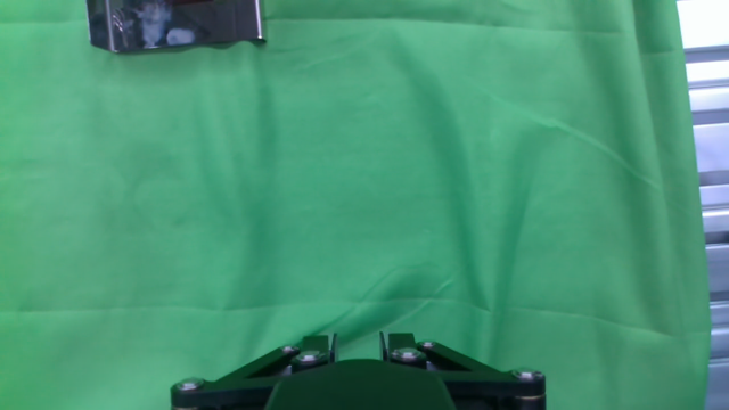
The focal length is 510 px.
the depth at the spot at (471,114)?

Close to 32.7 cm.

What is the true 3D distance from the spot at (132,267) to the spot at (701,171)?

About 37.0 cm.

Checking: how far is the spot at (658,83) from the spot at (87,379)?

~41.0 cm

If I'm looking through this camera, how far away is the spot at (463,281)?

It's about 33.2 cm away.

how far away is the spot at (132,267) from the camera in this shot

Around 32.9 cm.

